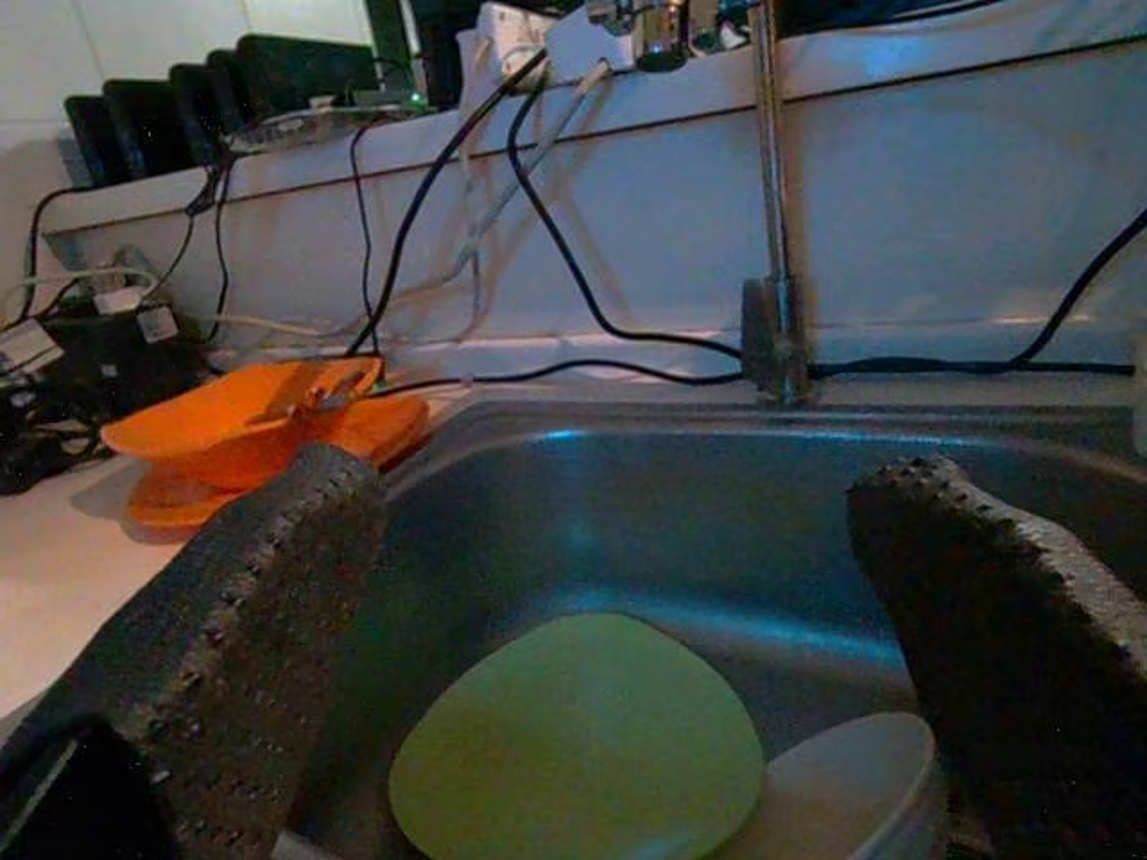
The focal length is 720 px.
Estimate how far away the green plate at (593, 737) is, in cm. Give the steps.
Actual size ~ 23.0 cm
Endpoints: (409, 737), (757, 737)
Size in pixels = 757 - 409 = 348 px
Distance = focal length * actual size / size in pixels = 720 * 23.0 / 348 = 47.6 cm
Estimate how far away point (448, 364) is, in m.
0.689
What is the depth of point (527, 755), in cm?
45.6
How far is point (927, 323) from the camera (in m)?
0.505
